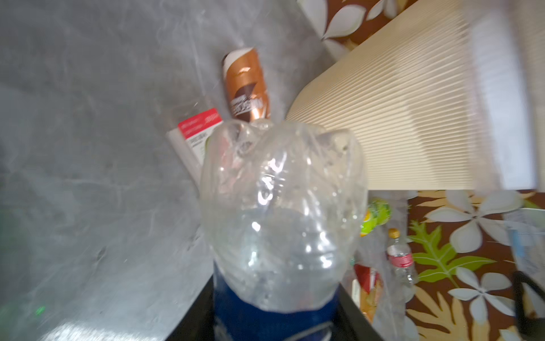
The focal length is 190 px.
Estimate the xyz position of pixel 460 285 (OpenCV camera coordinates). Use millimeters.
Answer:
(619, 358, 622)

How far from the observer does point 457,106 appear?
0.19 meters

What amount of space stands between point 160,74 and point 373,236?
1.991 feet

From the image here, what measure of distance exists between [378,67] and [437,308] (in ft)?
2.62

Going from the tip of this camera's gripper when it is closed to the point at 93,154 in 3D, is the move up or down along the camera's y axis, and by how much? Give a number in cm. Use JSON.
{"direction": "up", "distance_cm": 6.3}

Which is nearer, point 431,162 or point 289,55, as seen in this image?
point 431,162

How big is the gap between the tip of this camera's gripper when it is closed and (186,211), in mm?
175

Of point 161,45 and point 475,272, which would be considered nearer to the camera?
point 161,45

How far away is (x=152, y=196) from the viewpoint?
0.703 ft

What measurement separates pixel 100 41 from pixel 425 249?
1035 millimetres

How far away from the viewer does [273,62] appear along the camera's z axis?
0.38 meters

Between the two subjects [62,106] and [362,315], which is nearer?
[362,315]

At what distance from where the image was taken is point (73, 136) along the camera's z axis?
18.1cm

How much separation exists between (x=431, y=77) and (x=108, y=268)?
0.36 meters

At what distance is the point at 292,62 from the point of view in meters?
0.42

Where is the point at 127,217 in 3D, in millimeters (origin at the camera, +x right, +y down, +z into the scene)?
(-149, 48, 198)

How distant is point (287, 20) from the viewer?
16.94 inches

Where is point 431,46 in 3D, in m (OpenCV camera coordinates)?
(0.161, -0.114, 0.190)

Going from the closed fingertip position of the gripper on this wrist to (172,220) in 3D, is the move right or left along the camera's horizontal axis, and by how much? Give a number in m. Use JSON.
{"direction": "left", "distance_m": 0.117}

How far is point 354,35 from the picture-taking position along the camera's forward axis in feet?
1.69

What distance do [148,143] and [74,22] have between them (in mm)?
129

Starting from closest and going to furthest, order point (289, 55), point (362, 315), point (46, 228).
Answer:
point (362, 315) < point (46, 228) < point (289, 55)

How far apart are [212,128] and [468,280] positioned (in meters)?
0.90

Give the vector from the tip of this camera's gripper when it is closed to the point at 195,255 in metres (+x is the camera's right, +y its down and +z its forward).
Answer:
(-0.094, 0.050, 0.140)

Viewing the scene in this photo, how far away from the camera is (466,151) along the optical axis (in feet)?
0.68

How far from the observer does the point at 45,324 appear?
0.15m

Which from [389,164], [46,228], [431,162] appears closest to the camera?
[46,228]
